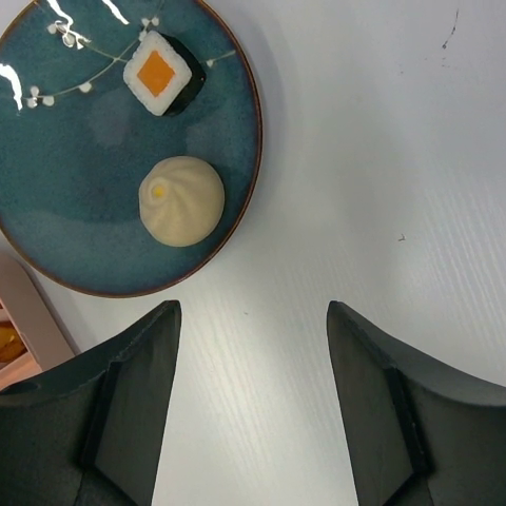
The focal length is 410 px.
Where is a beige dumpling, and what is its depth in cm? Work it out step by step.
Pixel: (181, 194)
Edges: (181, 156), (181, 246)
Apparent span = 246 − 156 = 90 px
Physical span ≈ 5.6 cm
Distance from the camera = focal length × physical span / apparent span = 410 × 5.6 / 90 = 25.5 cm
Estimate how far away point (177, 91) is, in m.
0.258
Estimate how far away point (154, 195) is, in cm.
25.2
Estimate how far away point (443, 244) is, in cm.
26.5
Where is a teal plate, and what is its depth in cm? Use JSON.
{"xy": [66, 155], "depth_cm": 30.6}
